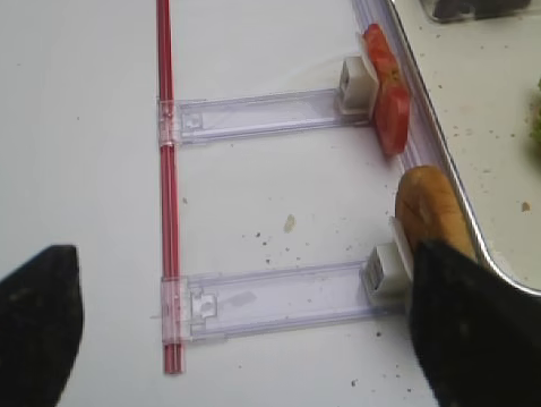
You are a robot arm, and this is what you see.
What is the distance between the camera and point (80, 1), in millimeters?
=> That's 461 millimeters.
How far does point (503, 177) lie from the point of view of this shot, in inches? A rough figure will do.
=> Depth: 15 inches.
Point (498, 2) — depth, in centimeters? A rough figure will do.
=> It's about 44 centimeters away.
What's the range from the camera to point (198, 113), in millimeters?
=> Depth: 405 millimeters.
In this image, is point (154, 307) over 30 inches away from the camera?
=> No
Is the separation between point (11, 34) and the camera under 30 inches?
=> Yes
